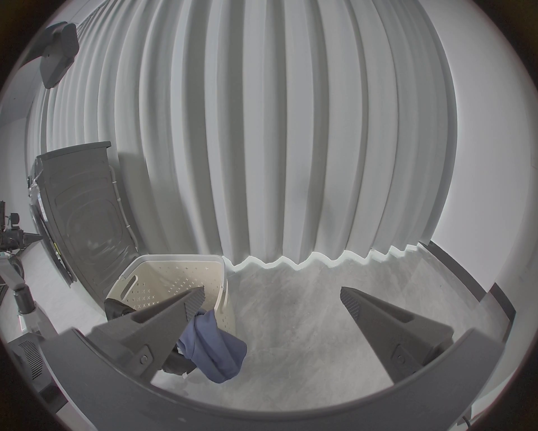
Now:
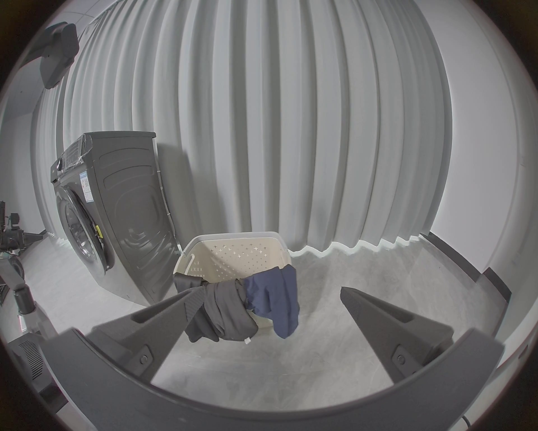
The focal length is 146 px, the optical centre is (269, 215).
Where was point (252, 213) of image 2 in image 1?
[217, 222]
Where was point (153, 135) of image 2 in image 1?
[108, 144]
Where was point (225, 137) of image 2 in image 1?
[180, 139]
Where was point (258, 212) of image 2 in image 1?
[222, 222]
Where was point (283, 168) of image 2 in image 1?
[247, 171]
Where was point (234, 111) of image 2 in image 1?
[186, 110]
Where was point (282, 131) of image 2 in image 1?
[244, 127]
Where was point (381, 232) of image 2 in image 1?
[371, 241]
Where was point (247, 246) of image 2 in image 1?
[194, 267]
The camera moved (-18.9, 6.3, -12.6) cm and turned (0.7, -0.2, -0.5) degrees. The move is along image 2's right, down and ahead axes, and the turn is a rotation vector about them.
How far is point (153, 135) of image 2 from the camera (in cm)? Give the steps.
Same point in image 1: (108, 144)
Lens distortion: too large to triangulate
Depth ~ 56.3 cm
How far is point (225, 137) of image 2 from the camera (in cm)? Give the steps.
Same point in image 1: (180, 139)
Lens distortion: too large to triangulate
Depth ~ 72.0 cm
